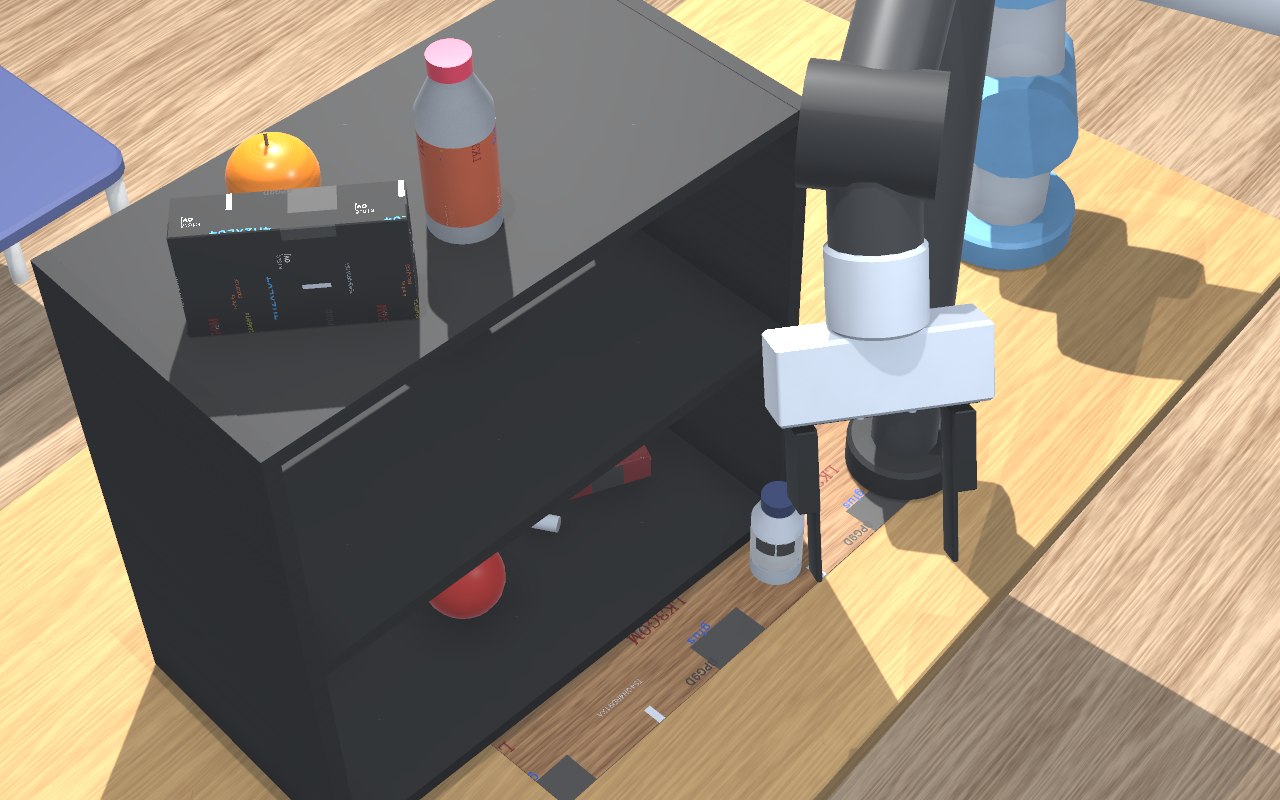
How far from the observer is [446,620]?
5.683 feet

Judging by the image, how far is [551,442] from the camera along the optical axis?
5.150 feet

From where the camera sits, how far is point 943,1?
4.121 ft

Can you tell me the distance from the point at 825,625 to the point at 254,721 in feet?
1.575

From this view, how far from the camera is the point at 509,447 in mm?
1567

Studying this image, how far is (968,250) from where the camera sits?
2.029m

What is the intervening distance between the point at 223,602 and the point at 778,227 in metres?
0.500

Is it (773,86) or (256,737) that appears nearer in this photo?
(773,86)

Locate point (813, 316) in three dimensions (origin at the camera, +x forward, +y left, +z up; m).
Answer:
(1.996, -0.167, 0.080)

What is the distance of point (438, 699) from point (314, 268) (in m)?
0.496

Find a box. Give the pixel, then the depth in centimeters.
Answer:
(294, 258), 129.8 centimeters

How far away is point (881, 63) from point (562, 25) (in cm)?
39.8

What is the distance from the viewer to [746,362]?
1.631m

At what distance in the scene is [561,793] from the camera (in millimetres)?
1630

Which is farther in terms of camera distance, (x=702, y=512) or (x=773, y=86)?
(x=702, y=512)

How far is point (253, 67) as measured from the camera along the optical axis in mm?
3721

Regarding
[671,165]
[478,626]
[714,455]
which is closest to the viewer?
[671,165]

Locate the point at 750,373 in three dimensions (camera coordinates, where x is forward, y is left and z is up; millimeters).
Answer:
(1725, -92, 22)
